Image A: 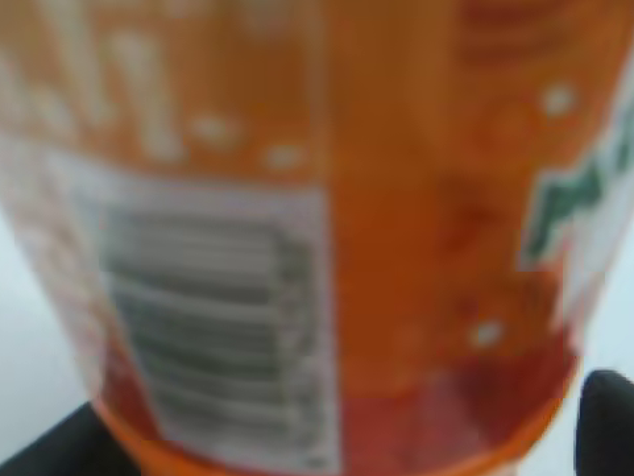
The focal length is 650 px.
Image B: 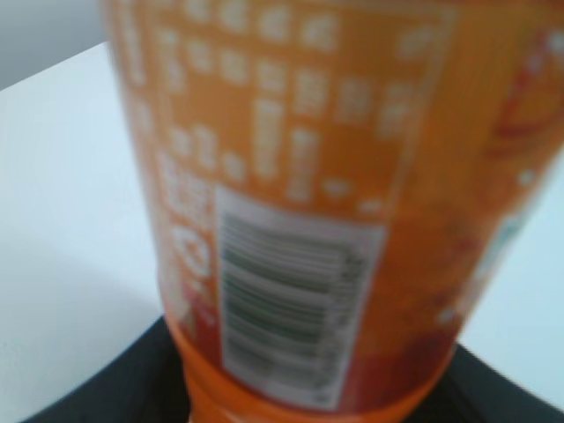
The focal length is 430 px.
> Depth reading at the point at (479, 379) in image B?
0.078 meters
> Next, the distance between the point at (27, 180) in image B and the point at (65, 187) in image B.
0.024 meters
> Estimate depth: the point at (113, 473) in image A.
0.102 meters
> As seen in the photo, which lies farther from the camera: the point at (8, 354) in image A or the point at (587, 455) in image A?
the point at (8, 354) in image A
